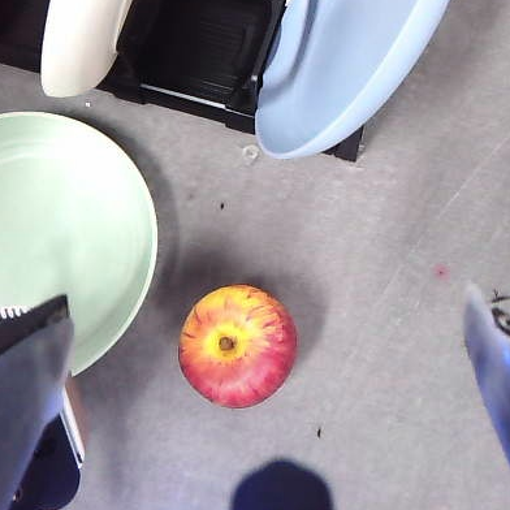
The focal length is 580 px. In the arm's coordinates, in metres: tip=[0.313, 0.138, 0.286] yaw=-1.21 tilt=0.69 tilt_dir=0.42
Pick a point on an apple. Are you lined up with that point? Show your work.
Apple: pixel (238, 344)
Going straight down, the gripper lands at: (287, 358)
Gap right in the image ~ -0.028 m
Gap up in the image ~ 0.007 m
Image right, in the arm's axes = (cos(yaw), sin(yaw)) = (cos(-1.21), sin(-1.21)) = (0.353, -0.936)
Image up, in the arm's axes = (-sin(yaw), cos(yaw)) = (0.936, 0.353)
Move = gap right * image right + gap up * image up = -0.028 * (0.353, -0.936) + 0.007 * (0.936, 0.353) = (-0.003, 0.029) m
New position = tip + move = (0.313, 0.138) + (-0.003, 0.029) = (0.310, 0.167) m
Distance to move = sqrt((-0.003)**2 + 0.029**2) = 0.029 m
Lined up (within 0.02 m)? 0.029 >= 0.02, so no
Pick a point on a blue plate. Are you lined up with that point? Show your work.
Blue plate: pixel (367, 12)
Going straight down, the gripper lands at: (287, 358)
Gap right in the image ~ 0.050 m
Gap up in the image ~ 0.209 m
Image right, in the arm's axes = (cos(yaw), sin(yaw)) = (cos(-1.21), sin(-1.21)) = (0.353, -0.936)
Image up, in the arm's axes = (-sin(yaw), cos(yaw)) = (0.936, 0.353)
Move = gap right * image right + gap up * image up = 0.050 * (0.353, -0.936) + 0.209 * (0.936, 0.353) = (0.213, 0.027) m
New position = tip + move = (0.313, 0.138) + (0.213, 0.027) = (0.526, 0.165) m
Distance to move = sqrt(0.213**2 + 0.027**2) = 0.215 m
Lined up (within 0.02 m)? 0.215 >= 0.02, so no
